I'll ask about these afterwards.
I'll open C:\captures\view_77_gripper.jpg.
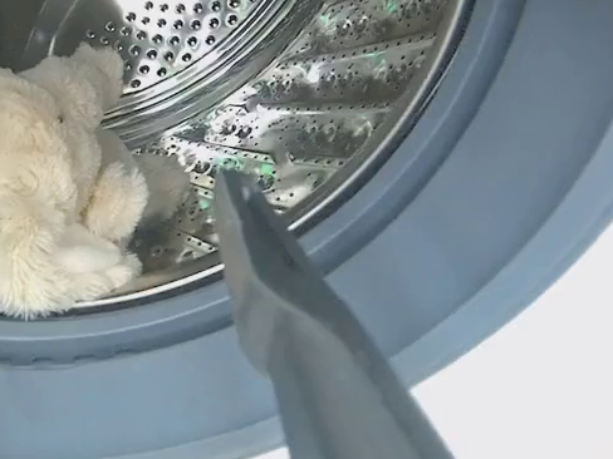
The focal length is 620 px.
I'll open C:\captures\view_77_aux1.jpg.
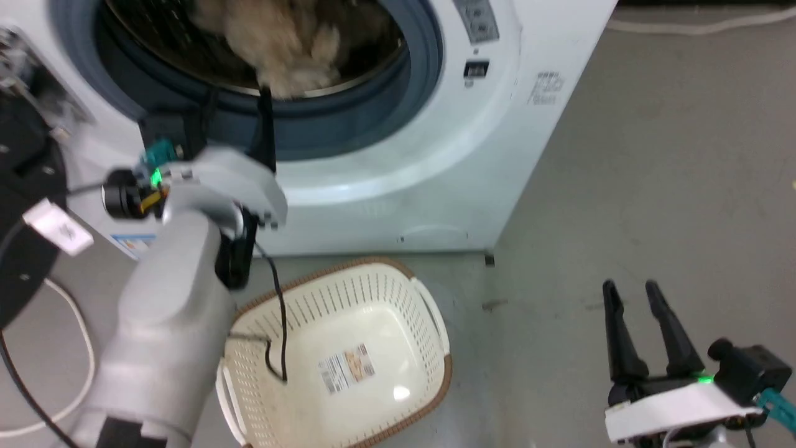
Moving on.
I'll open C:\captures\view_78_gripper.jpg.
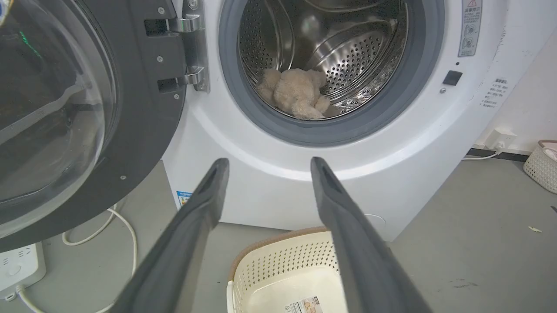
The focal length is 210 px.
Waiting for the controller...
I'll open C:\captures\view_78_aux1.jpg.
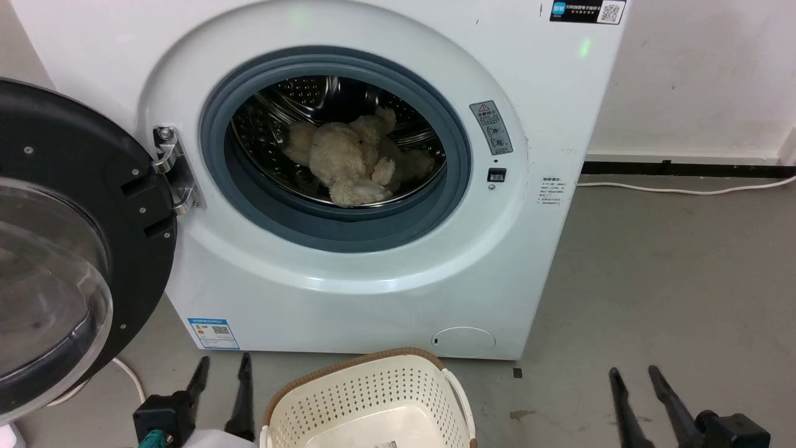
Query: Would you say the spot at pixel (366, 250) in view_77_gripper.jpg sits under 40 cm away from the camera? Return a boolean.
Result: true
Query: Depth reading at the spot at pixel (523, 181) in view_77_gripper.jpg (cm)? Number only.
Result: 24.4
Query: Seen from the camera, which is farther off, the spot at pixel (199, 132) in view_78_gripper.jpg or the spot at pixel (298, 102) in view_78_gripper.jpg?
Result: spot at pixel (298, 102) in view_78_gripper.jpg
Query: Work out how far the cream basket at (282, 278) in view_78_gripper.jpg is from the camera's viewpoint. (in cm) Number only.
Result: 54.7
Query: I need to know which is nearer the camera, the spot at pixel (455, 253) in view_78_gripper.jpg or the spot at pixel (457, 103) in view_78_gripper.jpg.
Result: spot at pixel (457, 103) in view_78_gripper.jpg
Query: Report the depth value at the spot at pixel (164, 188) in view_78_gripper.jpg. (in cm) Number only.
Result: 73.9
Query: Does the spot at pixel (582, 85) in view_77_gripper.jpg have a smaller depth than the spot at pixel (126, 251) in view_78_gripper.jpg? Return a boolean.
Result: true
